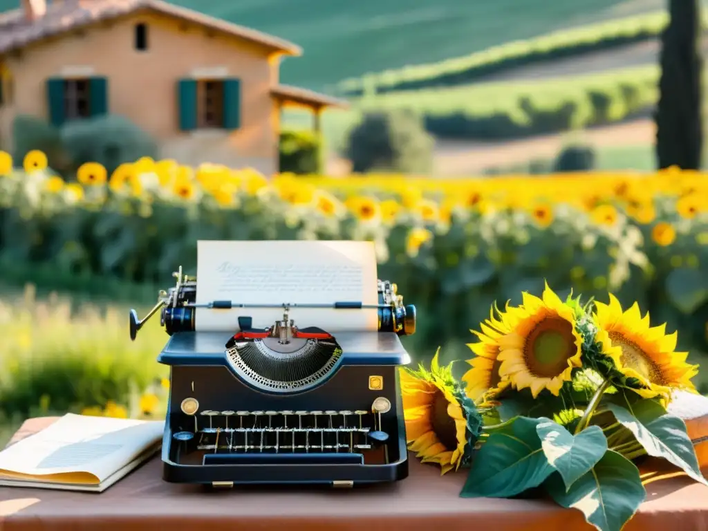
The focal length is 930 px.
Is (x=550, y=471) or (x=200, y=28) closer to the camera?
(x=550, y=471)

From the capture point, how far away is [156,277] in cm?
717

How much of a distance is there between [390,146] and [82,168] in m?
13.0

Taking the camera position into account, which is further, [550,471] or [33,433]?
[33,433]

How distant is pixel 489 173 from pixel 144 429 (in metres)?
21.9

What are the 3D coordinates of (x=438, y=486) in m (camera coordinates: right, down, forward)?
(0.17, 0.45, 1.88)

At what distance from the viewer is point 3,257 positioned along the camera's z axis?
7805 mm

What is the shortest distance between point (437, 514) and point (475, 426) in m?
0.26

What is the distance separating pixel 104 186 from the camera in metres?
7.80

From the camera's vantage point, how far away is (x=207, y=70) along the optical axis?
16.6 m

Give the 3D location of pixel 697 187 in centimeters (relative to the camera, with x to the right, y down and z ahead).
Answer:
(258, -58, 694)

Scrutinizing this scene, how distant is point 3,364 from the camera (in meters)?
4.49

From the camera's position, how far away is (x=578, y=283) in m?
5.53

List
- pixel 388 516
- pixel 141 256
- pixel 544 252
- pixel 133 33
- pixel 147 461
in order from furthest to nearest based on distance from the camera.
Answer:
pixel 133 33
pixel 141 256
pixel 544 252
pixel 147 461
pixel 388 516

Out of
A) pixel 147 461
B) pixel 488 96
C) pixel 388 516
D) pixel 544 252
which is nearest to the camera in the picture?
pixel 388 516

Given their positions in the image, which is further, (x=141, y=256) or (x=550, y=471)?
(x=141, y=256)

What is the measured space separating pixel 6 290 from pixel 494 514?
601 cm

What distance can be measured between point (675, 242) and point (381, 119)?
1493 cm

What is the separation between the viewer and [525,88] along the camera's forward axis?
26719 mm

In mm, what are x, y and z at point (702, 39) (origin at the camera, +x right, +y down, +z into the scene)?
(4943, -3215, 13156)

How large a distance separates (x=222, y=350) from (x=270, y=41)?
15130 mm

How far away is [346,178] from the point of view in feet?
53.1

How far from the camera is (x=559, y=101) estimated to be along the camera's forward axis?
26.0 meters
